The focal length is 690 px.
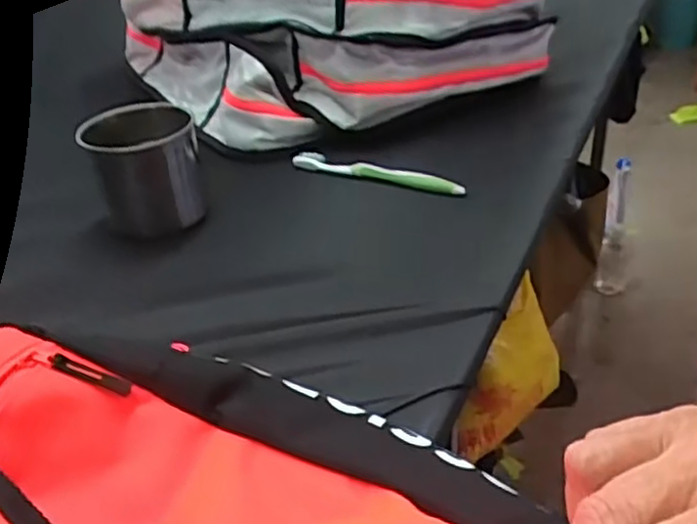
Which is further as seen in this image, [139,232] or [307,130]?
[307,130]

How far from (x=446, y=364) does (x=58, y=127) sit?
68.7 cm

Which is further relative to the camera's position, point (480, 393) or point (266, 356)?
point (480, 393)

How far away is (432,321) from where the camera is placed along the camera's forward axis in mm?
503

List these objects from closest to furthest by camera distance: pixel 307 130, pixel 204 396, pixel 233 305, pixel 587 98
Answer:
pixel 204 396 < pixel 233 305 < pixel 307 130 < pixel 587 98

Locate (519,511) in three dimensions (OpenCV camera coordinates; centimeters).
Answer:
(8.9, 12.9, 35.6)

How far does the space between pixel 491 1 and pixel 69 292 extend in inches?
21.97

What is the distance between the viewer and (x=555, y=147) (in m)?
0.77

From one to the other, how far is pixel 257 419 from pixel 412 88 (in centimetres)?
47.0

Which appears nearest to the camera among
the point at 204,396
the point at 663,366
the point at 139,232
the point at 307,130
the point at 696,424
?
the point at 696,424

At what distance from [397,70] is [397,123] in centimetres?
5.5

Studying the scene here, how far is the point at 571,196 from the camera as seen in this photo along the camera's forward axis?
106.7cm

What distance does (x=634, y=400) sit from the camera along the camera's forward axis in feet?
4.92

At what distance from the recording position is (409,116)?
0.76 m

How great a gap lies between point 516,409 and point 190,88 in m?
0.57

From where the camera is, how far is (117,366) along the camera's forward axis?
403 mm

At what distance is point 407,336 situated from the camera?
1.622 feet

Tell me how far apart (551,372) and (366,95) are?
0.41 meters

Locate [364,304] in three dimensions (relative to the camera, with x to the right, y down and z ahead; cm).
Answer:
(1.2, 3.2, 52.5)

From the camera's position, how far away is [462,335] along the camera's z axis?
496 mm

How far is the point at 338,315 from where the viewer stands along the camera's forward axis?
51.7 cm

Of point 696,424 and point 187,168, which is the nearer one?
point 696,424

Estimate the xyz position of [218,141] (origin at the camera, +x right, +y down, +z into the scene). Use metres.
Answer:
(-0.146, -0.135, 0.768)
